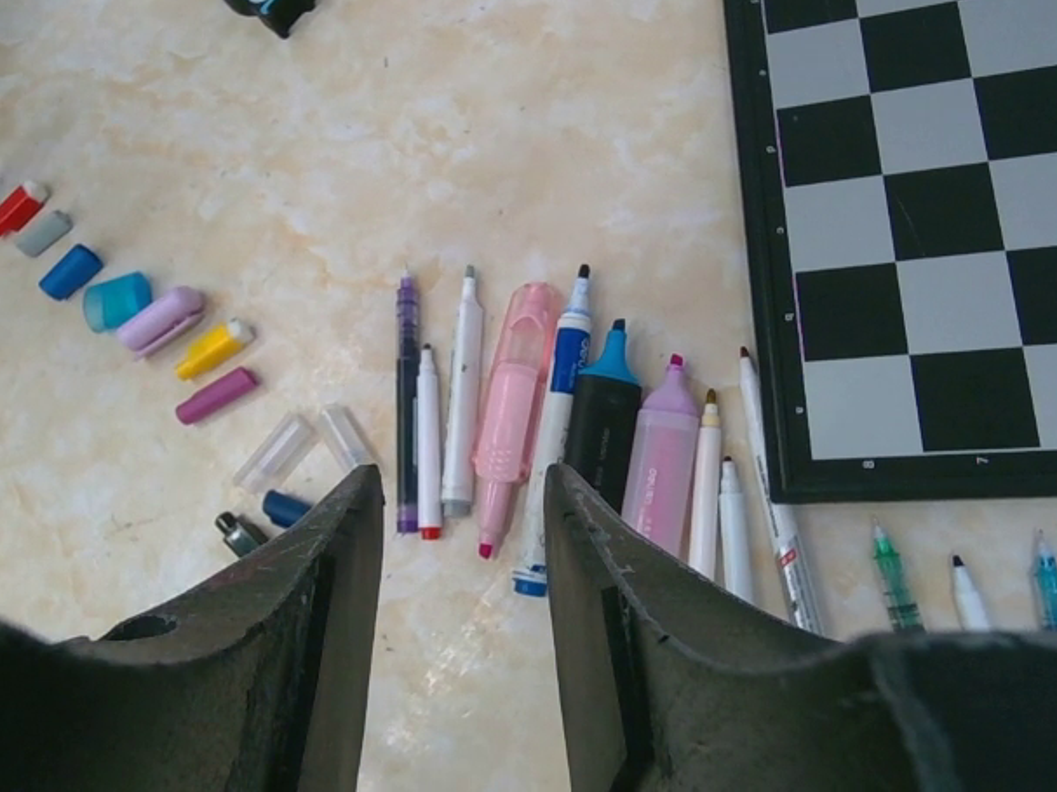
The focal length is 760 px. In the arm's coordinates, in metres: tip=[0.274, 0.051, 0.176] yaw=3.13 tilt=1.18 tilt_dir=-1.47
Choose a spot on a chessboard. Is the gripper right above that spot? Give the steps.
Chessboard: pixel (979, 120)
Spot straight below the gripper: (582, 548)
Gap right in the picture ~ 0.160 m
Gap up in the picture ~ 0.151 m
Picture right, in the arm's axes = (cos(yaw), sin(yaw)) = (cos(3.13), sin(3.13)) = (-1.000, 0.012)
Picture up, in the arm's axes = (-sin(yaw), cos(yaw)) = (-0.012, -1.000)
Move = gap right * picture right + gap up * picture up = 0.160 * (-1.000, 0.012) + 0.151 * (-0.012, -1.000) = (-0.162, -0.149) m
Target = tip + move = (0.274, 0.051) + (-0.162, -0.149) = (0.112, -0.098) m
Distance to move = sqrt((-0.162)**2 + (-0.149)**2) = 0.220 m
Lined up (within 0.02 m)? 0.220 >= 0.02, so no
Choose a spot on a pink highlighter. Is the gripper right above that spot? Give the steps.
Pink highlighter: pixel (523, 352)
Spot straight below the gripper: (582, 548)
Gap right in the picture ~ -0.020 m
Gap up in the picture ~ 0.081 m
Picture right, in the arm's axes = (cos(yaw), sin(yaw)) = (cos(3.13), sin(3.13)) = (-1.000, 0.012)
Picture up, in the arm's axes = (-sin(yaw), cos(yaw)) = (-0.012, -1.000)
Move = gap right * picture right + gap up * picture up = -0.020 * (-1.000, 0.012) + 0.081 * (-0.012, -1.000) = (0.019, -0.081) m
Target = tip + move = (0.274, 0.051) + (0.019, -0.081) = (0.293, -0.030) m
Distance to move = sqrt(0.019**2 + (-0.081)**2) = 0.083 m
Lined up (within 0.02 m)? 0.083 >= 0.02, so no
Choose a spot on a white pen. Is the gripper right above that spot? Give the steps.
White pen: pixel (471, 314)
Spot straight below the gripper: (582, 548)
Gap right in the picture ~ -0.043 m
Gap up in the picture ~ 0.102 m
Picture right, in the arm's axes = (cos(yaw), sin(yaw)) = (cos(3.13), sin(3.13)) = (-1.000, 0.012)
Picture up, in the arm's axes = (-sin(yaw), cos(yaw)) = (-0.012, -1.000)
Move = gap right * picture right + gap up * picture up = -0.043 * (-1.000, 0.012) + 0.102 * (-0.012, -1.000) = (0.042, -0.103) m
Target = tip + move = (0.274, 0.051) + (0.042, -0.103) = (0.316, -0.052) m
Distance to move = sqrt(0.042**2 + (-0.103)**2) = 0.111 m
Lined up (within 0.02 m)? 0.111 >= 0.02, so no
